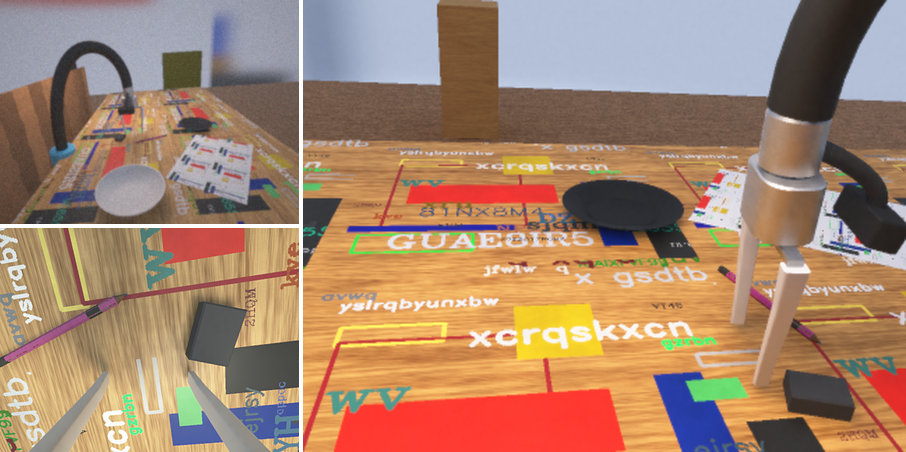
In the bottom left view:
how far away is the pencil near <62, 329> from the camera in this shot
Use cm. Around 12.0 centimetres.
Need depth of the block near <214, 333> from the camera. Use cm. Around 10.6 centimetres.
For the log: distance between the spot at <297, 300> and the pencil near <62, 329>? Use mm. Around 191 millimetres.
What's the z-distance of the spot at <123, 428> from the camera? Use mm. Around 149 millimetres.
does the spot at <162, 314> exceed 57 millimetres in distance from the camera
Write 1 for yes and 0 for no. 1
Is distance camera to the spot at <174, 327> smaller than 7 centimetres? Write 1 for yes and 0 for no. 0
